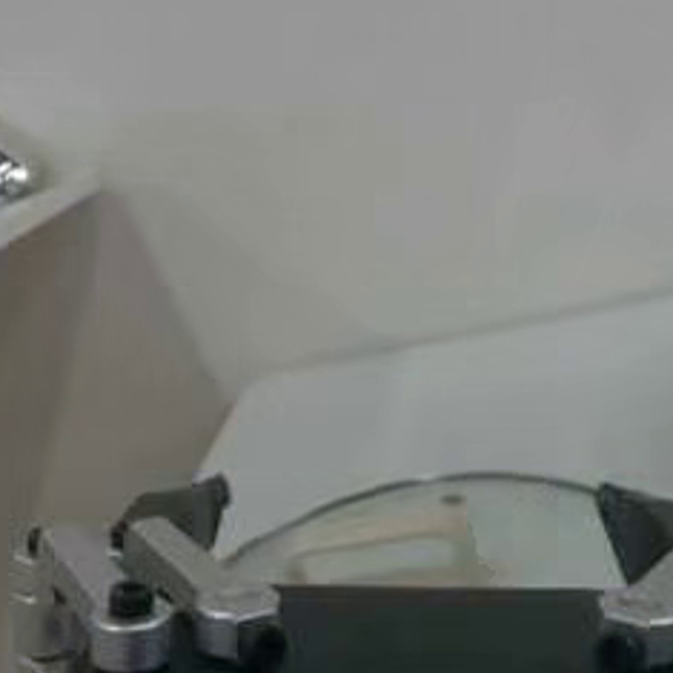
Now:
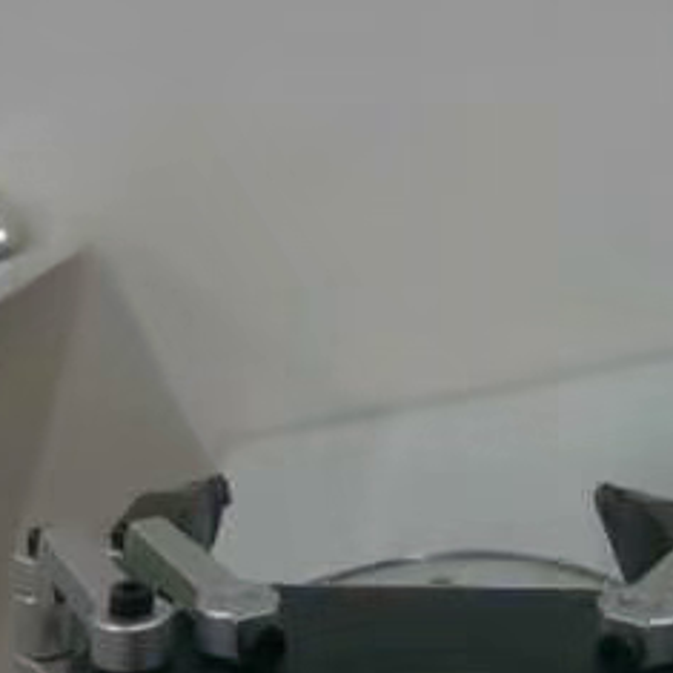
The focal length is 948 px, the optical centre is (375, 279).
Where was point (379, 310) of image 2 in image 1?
[394, 247]
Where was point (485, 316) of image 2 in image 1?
[499, 252]
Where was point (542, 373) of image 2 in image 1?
[556, 309]
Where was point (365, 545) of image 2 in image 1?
[379, 470]
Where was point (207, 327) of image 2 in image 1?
[226, 265]
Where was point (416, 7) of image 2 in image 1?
out of view
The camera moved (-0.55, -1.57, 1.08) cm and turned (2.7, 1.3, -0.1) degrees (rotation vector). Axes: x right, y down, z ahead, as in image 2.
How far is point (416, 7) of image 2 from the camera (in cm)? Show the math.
Match in image 1: out of view, so can't triangulate
Estimated depth ≈ 72.0 cm
